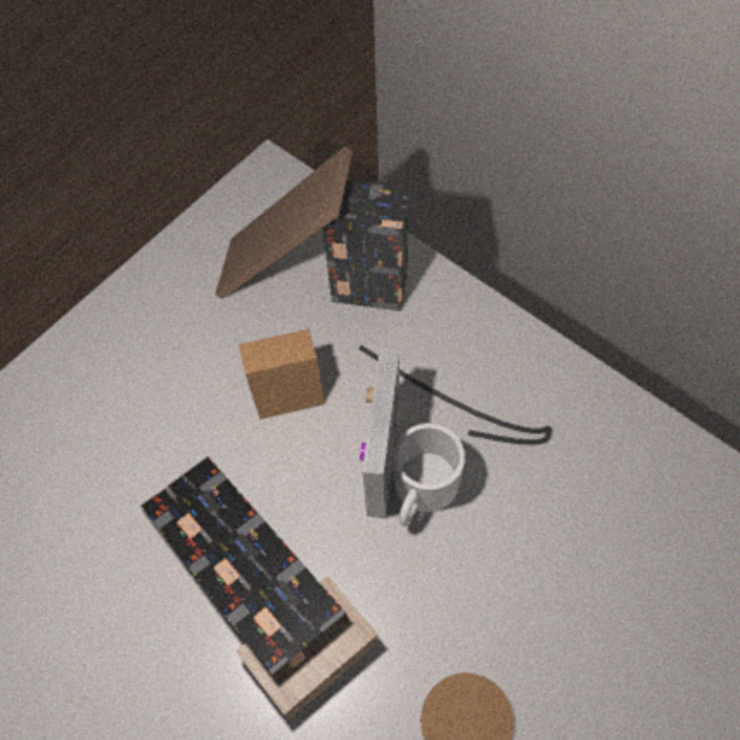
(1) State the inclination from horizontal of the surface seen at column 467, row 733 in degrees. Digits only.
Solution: 0
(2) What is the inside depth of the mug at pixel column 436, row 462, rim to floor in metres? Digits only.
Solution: 0.066
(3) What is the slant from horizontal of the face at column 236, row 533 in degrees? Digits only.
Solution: 12
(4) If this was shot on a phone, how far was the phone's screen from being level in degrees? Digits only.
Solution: 29
